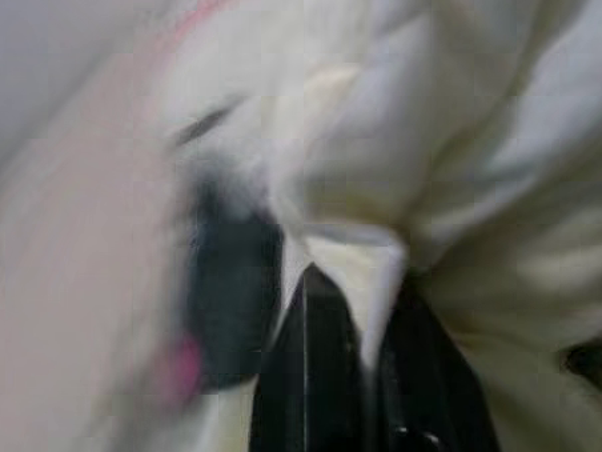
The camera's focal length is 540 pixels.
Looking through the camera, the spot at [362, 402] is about 0.077 m away.
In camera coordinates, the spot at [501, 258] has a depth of 0.095 m.
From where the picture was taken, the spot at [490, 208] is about 0.084 m away.
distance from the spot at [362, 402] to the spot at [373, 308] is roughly 0.013 m
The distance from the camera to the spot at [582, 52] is 0.077 m.
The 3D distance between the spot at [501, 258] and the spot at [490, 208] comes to 0.015 m.
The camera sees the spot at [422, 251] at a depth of 0.088 m.
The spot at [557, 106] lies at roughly 0.078 m from the camera.
